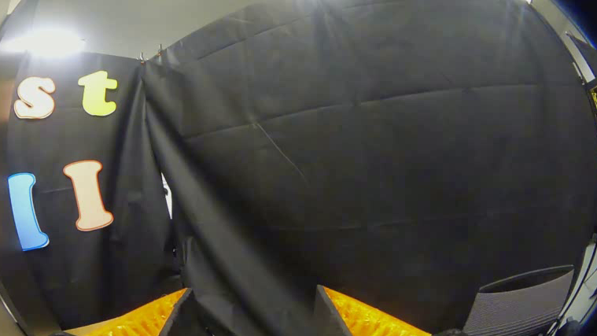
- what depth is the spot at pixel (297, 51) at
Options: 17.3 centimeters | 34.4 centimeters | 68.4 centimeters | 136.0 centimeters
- 68.4 centimeters
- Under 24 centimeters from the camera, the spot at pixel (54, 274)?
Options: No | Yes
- No
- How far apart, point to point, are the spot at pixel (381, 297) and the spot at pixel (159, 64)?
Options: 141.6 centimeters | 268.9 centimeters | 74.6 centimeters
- 141.6 centimeters
